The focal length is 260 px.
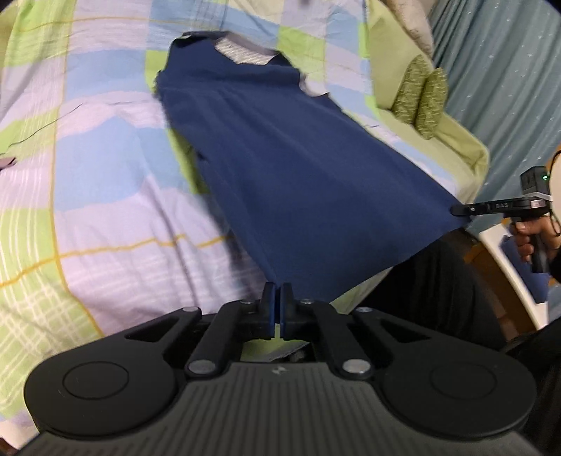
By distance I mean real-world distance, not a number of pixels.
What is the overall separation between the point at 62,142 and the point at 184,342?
29.4cm

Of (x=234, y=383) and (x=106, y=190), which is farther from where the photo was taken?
(x=106, y=190)

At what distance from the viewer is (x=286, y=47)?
1.886 feet

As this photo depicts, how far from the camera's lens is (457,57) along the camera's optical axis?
1.139 m

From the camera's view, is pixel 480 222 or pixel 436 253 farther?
pixel 480 222

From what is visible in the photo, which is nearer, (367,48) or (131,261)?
(131,261)

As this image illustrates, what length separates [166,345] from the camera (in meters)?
0.065

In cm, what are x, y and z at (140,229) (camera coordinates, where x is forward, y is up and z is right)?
(18.6, -0.1, -11.1)

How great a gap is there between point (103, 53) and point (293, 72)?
42.7cm

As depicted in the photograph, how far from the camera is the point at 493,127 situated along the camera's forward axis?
116.2cm

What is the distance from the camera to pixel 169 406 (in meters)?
0.043

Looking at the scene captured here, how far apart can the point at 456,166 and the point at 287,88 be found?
946 millimetres

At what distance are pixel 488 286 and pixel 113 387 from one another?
887mm

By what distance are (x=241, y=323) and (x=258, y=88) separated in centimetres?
50.1

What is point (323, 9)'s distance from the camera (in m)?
0.562

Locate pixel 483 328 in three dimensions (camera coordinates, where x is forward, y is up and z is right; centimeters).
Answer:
(27.5, -14.9, 30.1)

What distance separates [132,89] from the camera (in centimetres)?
36.5

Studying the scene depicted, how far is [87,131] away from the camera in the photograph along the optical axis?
23.2 cm

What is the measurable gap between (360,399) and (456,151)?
62.39 inches

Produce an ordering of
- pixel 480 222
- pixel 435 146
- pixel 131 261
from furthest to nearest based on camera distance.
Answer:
pixel 480 222 → pixel 435 146 → pixel 131 261

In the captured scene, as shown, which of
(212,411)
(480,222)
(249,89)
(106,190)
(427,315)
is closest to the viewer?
(212,411)

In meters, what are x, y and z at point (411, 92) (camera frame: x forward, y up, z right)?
(1.016, 0.648, 0.636)

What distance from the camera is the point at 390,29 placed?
733 millimetres
